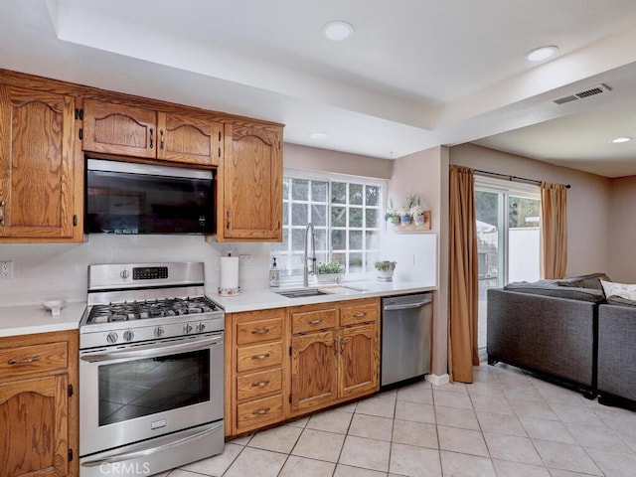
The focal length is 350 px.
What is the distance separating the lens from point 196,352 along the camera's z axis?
217cm

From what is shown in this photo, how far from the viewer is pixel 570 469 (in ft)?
6.77

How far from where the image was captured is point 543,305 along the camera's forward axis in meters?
3.35

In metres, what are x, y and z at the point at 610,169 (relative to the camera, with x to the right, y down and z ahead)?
(4.26, -1.01, 5.13)

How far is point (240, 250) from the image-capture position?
3.00 m

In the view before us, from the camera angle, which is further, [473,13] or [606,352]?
[606,352]

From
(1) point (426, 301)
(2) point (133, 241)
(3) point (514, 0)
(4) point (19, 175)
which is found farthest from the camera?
(1) point (426, 301)

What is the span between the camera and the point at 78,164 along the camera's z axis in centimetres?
209

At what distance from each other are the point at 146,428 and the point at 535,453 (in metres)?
2.37

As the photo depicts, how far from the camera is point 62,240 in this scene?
81.4 inches

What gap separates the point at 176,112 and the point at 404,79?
5.09 ft

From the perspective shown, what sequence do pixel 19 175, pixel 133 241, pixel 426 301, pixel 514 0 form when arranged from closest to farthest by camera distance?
pixel 514 0 < pixel 19 175 < pixel 133 241 < pixel 426 301

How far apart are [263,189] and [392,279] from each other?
1.72 meters

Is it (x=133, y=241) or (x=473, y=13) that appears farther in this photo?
(x=133, y=241)

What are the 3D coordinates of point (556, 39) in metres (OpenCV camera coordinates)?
(1.27, -1.06, 1.88)

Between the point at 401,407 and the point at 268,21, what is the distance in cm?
281

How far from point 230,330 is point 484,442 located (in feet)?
6.03

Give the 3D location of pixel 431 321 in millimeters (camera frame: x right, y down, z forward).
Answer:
(1062, 775, 3287)

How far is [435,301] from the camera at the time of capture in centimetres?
327

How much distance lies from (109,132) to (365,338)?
7.71ft

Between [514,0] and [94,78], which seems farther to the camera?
[94,78]

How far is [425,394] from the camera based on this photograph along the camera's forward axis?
3064 mm

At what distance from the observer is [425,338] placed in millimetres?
3238
